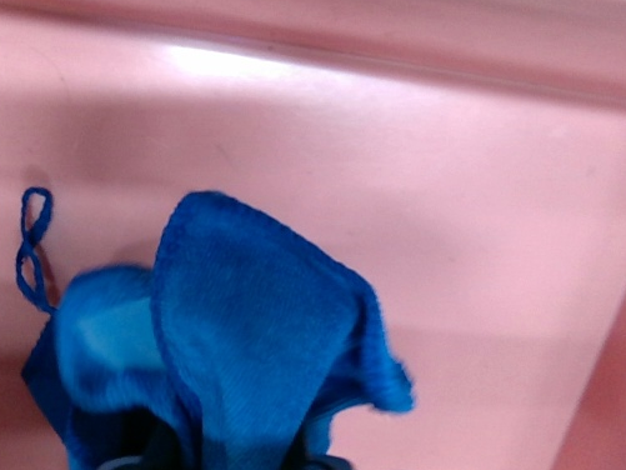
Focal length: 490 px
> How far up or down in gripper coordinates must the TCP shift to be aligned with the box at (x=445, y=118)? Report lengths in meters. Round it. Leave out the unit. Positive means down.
-0.11
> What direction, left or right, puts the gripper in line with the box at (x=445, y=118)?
right
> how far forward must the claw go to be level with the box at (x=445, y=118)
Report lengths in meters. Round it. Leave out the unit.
0.02
